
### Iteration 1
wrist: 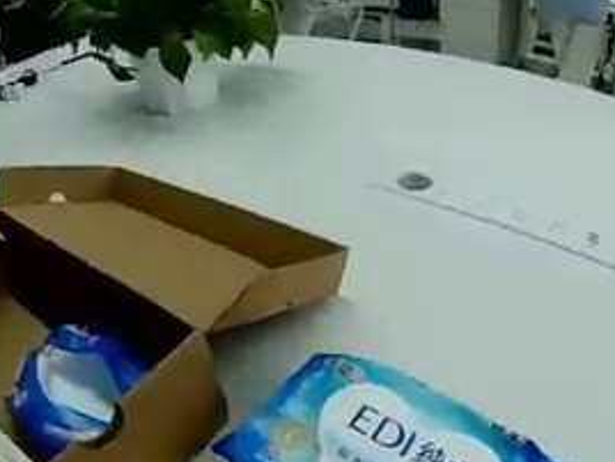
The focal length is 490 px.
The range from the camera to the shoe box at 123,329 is 312 mm.
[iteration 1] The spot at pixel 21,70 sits 1412 mm from the camera.
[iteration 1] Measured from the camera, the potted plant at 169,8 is 637 mm away.

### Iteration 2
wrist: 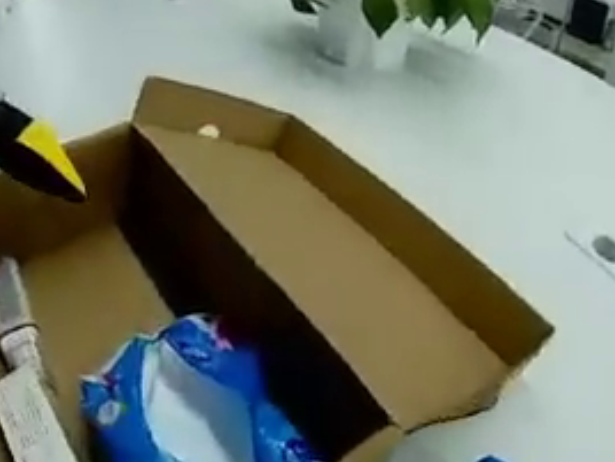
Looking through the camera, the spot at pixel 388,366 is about 213 mm away.

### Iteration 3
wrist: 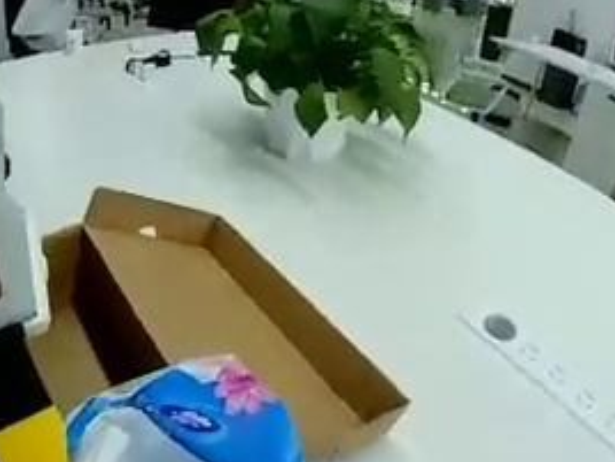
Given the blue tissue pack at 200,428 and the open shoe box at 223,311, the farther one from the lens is the open shoe box.
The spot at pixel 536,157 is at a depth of 984 mm.
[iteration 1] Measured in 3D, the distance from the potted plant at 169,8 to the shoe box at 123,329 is 518 mm.
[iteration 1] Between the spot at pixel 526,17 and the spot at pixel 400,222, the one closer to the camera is the spot at pixel 400,222.
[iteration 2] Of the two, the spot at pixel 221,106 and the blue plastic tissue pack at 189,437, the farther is the spot at pixel 221,106.
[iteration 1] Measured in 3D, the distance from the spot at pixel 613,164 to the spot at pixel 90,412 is 684 mm.
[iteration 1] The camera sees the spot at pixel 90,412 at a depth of 243 mm.
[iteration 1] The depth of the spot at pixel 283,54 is 1052 mm.
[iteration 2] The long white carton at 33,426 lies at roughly 181 mm from the camera.
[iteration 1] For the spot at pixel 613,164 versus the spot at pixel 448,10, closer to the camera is the spot at pixel 613,164.
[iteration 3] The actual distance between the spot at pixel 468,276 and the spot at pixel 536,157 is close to 558 mm.
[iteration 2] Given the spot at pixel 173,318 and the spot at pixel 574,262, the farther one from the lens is the spot at pixel 574,262.
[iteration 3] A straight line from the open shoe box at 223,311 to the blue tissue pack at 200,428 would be 283 mm long.
